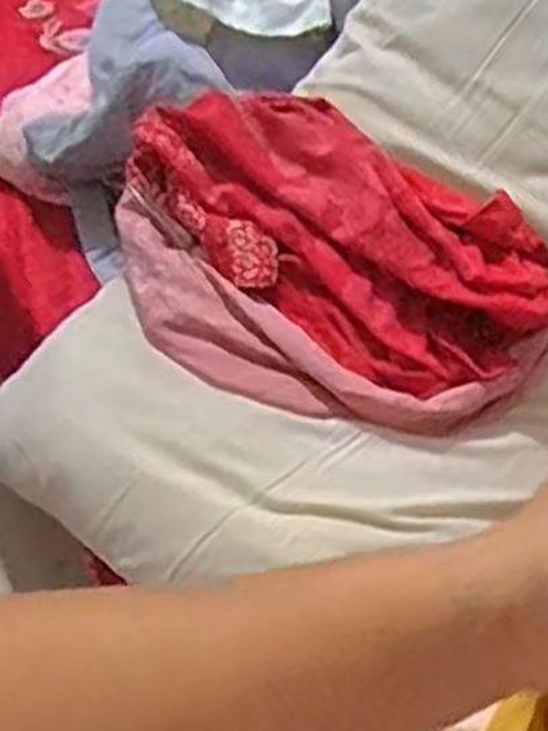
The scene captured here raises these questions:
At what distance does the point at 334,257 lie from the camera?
2.468 feet

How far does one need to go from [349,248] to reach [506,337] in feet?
0.441

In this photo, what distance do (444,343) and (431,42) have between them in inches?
10.10

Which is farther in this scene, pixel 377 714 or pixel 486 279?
pixel 486 279

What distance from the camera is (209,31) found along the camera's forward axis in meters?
0.937

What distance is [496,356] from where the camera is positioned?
0.732 meters

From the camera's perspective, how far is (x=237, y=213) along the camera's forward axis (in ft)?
2.543

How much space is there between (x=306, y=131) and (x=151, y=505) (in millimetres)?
309

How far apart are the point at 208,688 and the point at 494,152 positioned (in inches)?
21.25

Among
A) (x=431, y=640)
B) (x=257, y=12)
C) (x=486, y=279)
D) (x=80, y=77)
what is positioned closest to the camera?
(x=431, y=640)

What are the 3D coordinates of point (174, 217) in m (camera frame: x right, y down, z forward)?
(-0.075, -0.113, 0.779)

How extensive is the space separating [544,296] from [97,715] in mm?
484

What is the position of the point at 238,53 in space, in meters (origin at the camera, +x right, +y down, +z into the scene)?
(-0.032, -0.296, 0.960)

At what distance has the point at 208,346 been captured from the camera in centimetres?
74.5

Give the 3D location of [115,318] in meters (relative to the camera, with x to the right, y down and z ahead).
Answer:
(-0.121, -0.036, 0.783)

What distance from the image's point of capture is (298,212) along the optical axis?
74.5 centimetres

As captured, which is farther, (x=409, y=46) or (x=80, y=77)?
(x=80, y=77)

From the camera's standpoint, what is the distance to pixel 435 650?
340 millimetres

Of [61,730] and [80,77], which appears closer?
[61,730]

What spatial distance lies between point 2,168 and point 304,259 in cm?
43.4

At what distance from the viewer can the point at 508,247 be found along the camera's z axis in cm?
72.9

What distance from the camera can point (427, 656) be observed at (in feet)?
1.121

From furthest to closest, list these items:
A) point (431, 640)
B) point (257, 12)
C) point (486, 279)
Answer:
1. point (257, 12)
2. point (486, 279)
3. point (431, 640)
